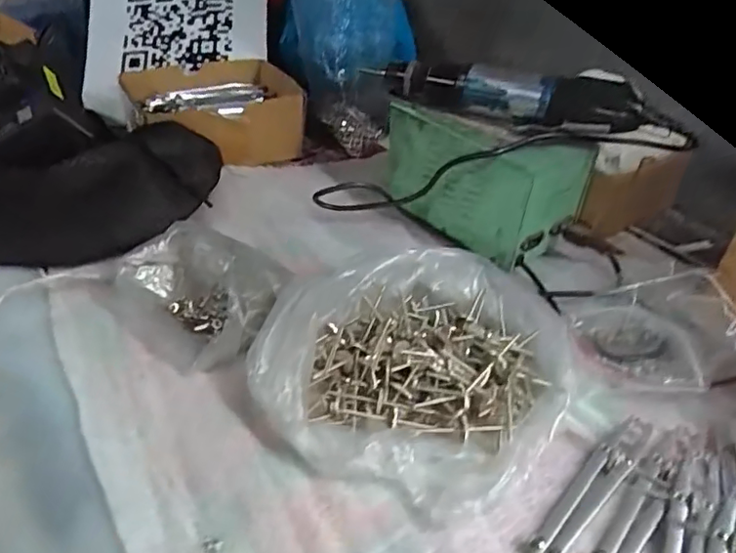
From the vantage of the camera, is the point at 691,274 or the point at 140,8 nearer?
the point at 691,274

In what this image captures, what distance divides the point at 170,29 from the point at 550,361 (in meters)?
0.586

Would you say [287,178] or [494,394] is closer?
[494,394]

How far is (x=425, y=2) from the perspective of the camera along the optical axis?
71.3cm

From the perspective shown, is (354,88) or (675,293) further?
(354,88)

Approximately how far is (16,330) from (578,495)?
36.3 centimetres

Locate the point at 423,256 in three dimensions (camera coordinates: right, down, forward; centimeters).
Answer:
(4.0, -1.5, 43.6)

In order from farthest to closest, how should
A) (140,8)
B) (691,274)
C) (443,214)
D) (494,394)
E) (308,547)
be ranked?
(140,8) > (443,214) > (691,274) > (494,394) > (308,547)

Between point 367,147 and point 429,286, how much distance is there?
11.36 inches

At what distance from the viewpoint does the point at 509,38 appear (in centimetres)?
55.9

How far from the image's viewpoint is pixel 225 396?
367 millimetres

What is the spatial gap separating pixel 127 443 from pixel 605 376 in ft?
0.983

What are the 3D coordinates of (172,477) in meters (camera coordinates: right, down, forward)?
(-0.103, 0.106, 0.317)

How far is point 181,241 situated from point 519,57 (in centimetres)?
38.0

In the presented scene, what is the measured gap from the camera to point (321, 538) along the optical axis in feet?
0.973

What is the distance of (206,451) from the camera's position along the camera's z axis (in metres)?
0.331

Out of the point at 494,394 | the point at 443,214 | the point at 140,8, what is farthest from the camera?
the point at 140,8

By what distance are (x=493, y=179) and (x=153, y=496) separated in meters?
0.326

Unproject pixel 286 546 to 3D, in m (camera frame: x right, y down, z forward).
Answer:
(-0.040, 0.131, 0.292)

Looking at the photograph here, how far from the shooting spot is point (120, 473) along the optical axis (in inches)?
12.42

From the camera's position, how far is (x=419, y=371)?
36.9cm

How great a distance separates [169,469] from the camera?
32.0cm

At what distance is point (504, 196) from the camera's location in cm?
47.7
